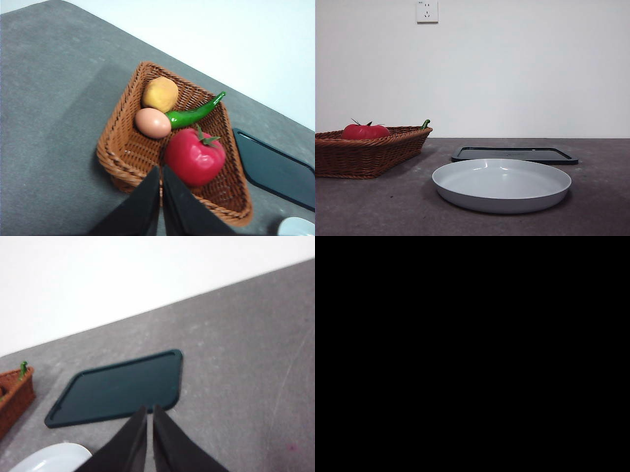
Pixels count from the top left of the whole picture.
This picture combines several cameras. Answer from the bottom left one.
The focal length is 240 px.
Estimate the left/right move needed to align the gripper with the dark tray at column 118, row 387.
left 0.06 metres
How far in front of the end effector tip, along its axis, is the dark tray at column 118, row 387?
0.31 metres
